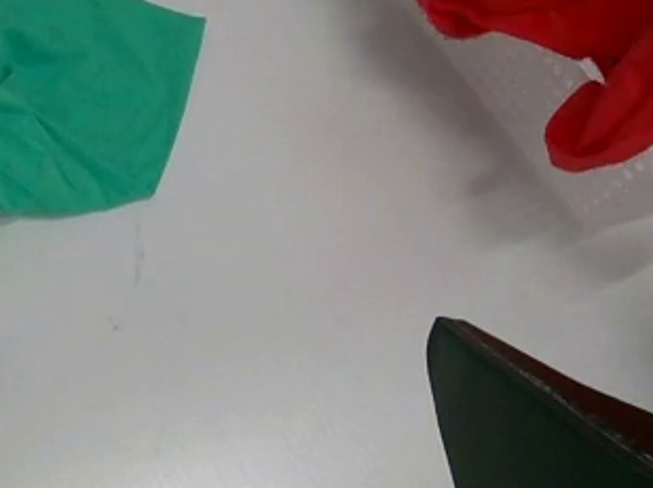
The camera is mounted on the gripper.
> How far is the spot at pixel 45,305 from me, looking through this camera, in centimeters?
44.6
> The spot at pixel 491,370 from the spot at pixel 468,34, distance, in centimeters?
52.8
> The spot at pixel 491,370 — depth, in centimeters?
12.6
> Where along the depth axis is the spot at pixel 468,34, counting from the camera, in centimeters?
62.0
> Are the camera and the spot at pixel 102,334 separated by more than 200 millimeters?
Yes
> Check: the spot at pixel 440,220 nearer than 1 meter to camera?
Yes
